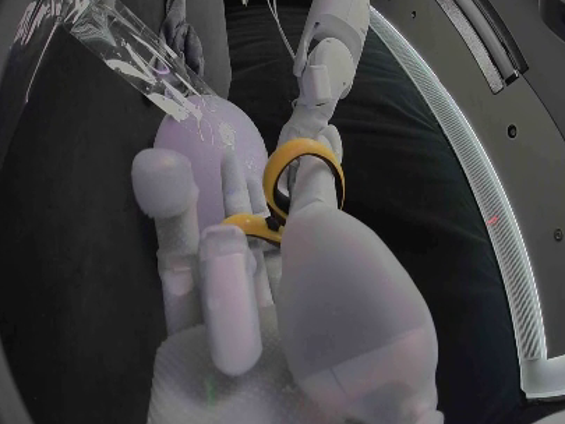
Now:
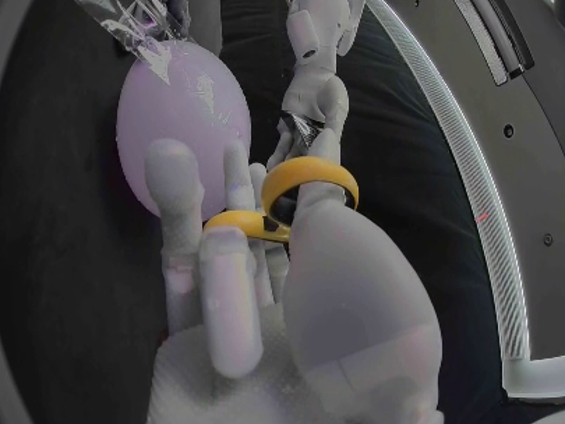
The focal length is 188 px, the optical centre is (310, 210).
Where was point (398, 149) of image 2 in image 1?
[405, 162]
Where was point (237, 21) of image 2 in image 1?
[243, 49]
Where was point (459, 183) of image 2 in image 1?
[467, 188]
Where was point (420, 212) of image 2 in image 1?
[430, 222]
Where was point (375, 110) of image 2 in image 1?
[381, 126]
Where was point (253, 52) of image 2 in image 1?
[259, 79]
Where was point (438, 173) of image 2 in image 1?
[446, 181]
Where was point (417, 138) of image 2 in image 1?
[423, 149]
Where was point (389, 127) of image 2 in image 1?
[395, 141]
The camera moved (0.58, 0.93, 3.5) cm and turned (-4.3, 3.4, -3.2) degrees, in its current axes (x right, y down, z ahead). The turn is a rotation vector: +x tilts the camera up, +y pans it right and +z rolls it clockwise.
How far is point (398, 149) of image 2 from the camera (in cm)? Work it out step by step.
Match in image 1: (405, 162)
Lens distortion: too large to triangulate
Depth by eye ≈ 109.4 cm
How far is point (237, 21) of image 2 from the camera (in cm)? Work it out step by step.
Match in image 1: (243, 49)
Lens distortion: too large to triangulate
Depth by eye ≈ 116.4 cm
